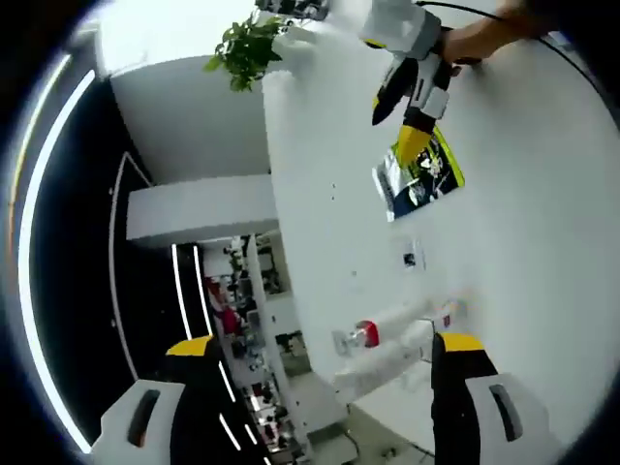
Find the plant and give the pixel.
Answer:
[247,48]

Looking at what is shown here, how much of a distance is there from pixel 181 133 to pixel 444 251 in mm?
3142

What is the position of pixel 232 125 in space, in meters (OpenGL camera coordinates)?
(-1.205, 1.639, -2.283)

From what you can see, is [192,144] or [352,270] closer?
[352,270]

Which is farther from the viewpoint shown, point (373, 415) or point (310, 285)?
point (310, 285)

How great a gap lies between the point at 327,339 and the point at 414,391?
0.42 meters

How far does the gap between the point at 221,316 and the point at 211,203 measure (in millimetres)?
2817

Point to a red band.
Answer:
(373, 333)

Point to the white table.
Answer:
(523,271)

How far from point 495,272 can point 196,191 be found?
9.654 feet

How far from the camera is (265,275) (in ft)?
12.88

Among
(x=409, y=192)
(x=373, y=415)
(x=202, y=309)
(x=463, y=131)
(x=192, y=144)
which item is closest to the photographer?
(x=463, y=131)

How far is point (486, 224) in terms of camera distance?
0.20 m

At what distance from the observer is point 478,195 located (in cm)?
20.1

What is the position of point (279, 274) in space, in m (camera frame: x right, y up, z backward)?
(-0.792, -0.576, -3.945)

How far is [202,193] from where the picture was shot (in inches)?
92.88

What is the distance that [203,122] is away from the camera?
2037mm

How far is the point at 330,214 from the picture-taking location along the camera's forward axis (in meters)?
0.56

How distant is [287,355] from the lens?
2666mm

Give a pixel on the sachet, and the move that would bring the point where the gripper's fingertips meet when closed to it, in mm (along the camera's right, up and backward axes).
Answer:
(418, 176), offset (157, 157, -157)

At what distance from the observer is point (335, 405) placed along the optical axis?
2.12 metres
